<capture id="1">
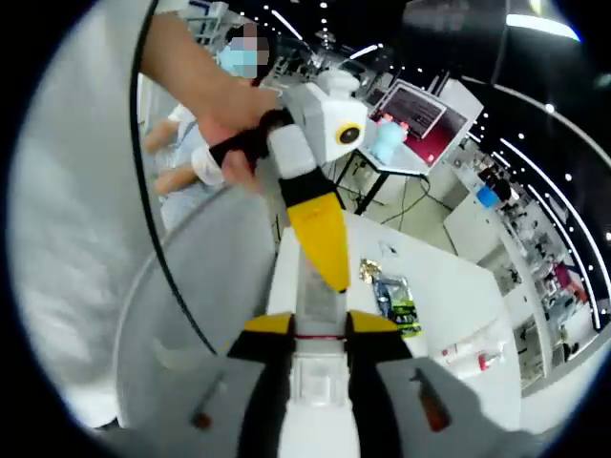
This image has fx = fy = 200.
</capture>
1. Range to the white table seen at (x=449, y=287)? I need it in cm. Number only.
52.7
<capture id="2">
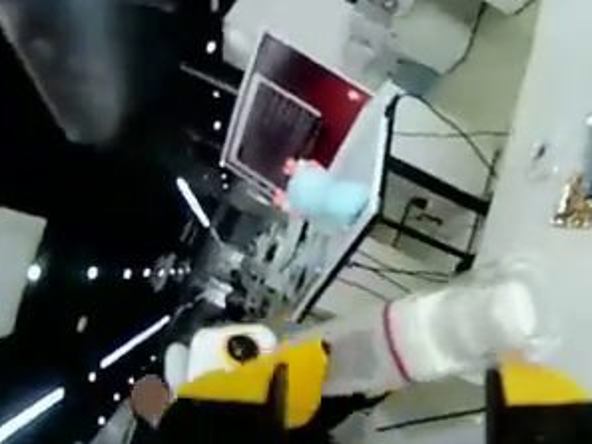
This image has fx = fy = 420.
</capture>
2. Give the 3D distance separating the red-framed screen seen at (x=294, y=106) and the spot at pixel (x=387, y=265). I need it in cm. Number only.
129.9
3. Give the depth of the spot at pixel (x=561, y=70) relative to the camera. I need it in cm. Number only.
47.4
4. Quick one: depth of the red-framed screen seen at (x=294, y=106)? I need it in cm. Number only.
72.5
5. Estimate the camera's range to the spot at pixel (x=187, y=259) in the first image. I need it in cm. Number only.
16.2
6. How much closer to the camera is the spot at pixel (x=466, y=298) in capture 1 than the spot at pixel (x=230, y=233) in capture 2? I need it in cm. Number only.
458.1
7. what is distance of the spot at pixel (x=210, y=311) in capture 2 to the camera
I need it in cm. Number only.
533.9
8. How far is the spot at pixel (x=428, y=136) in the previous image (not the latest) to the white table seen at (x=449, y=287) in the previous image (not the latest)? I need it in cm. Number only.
49.5
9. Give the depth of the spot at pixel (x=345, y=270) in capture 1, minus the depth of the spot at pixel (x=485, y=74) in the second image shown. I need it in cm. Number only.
-271.9
